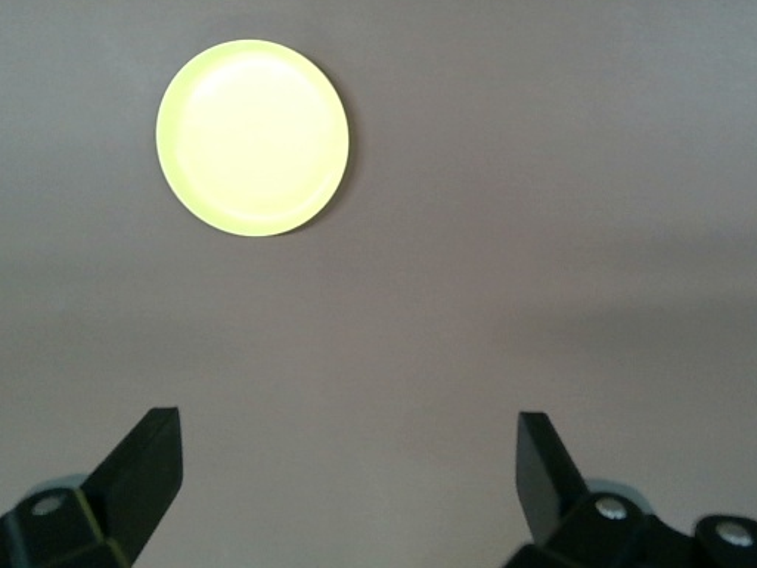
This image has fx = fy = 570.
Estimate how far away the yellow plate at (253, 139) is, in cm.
54.4
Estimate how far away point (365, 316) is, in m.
0.578
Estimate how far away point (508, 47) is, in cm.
53.3
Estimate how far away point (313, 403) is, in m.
0.595
